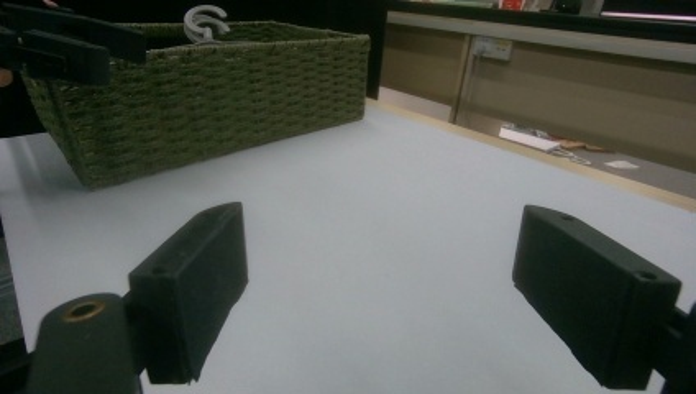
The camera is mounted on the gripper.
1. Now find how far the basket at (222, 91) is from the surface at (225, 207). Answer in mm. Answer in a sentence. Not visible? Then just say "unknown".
distance from the surface at (225, 207) to the basket at (222, 91) is roughly 335 mm
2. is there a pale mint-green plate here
no
